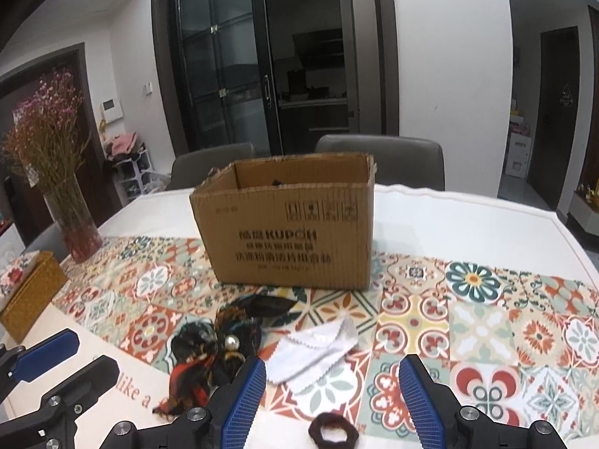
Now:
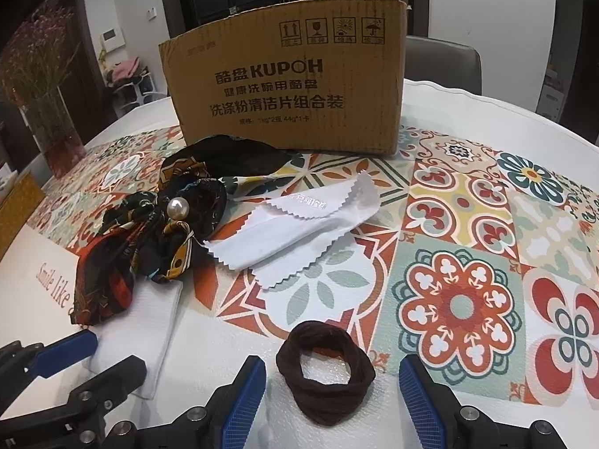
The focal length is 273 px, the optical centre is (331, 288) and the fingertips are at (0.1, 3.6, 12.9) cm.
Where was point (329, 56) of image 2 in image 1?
[321, 229]
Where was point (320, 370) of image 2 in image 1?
[331, 435]
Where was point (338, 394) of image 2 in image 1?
[342, 445]
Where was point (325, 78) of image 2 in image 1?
[318, 243]
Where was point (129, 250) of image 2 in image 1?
[206, 372]
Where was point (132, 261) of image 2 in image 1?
[209, 378]
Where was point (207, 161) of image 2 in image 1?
[246, 308]
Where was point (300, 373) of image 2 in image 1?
[321, 437]
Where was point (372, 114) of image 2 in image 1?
[351, 266]
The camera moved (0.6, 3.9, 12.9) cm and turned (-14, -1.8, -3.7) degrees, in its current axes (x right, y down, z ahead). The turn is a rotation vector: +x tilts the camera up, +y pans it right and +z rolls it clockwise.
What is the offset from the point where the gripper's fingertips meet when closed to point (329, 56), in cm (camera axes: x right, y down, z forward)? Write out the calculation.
In image 1: (321, 229)
Lens distortion: too large to triangulate
Depth by eye: about 15.5 cm
Right of the camera: about -0.2 cm
Down from the camera: about -18.0 cm
Offset = (right, down, depth) - fingertips = (-0.2, -18.0, 15.5) - (0.1, 3.6, 12.9) = (-0.3, -21.6, 2.6) cm
If I closed now, would that point be between the fingertips? no
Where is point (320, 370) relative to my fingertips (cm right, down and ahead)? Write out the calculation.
In image 1: (331, 435)
Lens distortion: too large to triangulate
Depth by eye: about 13.0 cm
Right of the camera = (x - centre x) * depth / focal length = (320 - 331) * 13.0 / 273 = -0.5 cm
Down from the camera = (y - centre y) * depth / focal length = (370 - 288) * 13.0 / 273 = 3.9 cm
Offset = (right, down, depth) - fingertips = (-0.5, 3.9, 13.0) - (0.1, 3.6, 12.9) = (-0.6, 0.3, 0.1) cm
If I closed now, would that point be between the fingertips? yes
